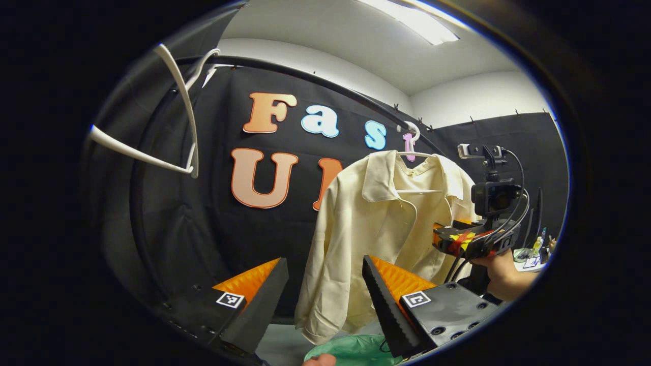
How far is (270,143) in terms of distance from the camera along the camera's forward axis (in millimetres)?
789

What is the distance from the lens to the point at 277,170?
779 mm

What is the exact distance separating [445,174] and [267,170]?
0.735 m

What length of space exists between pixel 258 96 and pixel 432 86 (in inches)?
105.90

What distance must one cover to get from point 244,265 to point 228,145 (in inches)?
28.13

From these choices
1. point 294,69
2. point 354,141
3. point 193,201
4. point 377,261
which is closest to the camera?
point 377,261

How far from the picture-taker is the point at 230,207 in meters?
0.696

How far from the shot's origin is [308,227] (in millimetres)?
794

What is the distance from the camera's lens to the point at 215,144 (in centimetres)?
69.6

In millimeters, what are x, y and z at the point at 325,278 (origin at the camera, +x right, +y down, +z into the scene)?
(-1, 220, 283)

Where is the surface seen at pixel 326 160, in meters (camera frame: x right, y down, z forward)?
(0.006, -0.144, 0.872)

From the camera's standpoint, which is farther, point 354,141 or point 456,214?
point 354,141

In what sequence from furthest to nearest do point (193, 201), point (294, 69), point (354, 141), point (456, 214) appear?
1. point (354, 141)
2. point (193, 201)
3. point (456, 214)
4. point (294, 69)

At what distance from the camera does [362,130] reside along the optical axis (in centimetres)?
98.3

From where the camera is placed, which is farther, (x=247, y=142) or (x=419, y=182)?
(x=247, y=142)

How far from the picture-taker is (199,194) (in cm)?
64.4

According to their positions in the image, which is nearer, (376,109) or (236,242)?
(376,109)

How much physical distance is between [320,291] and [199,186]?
770mm

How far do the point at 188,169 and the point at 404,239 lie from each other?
44.3cm

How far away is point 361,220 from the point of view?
1.041ft

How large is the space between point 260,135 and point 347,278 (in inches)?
31.77

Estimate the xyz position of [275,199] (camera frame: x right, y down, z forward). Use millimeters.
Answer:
(-242, 82, 762)

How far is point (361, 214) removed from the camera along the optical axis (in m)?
0.319
